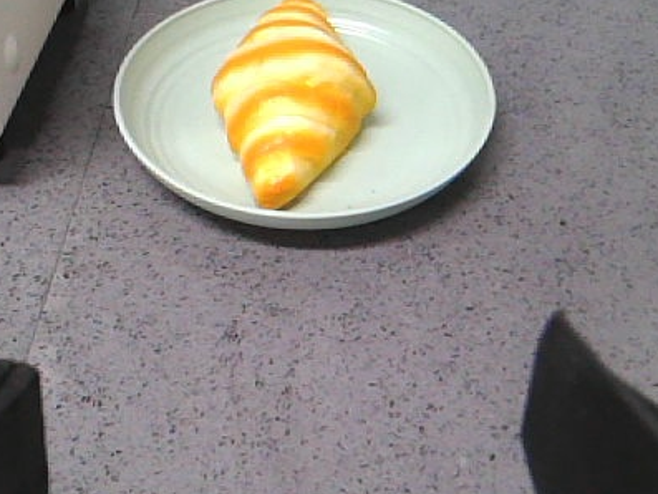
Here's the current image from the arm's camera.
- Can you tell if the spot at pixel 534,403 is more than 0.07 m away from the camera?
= yep
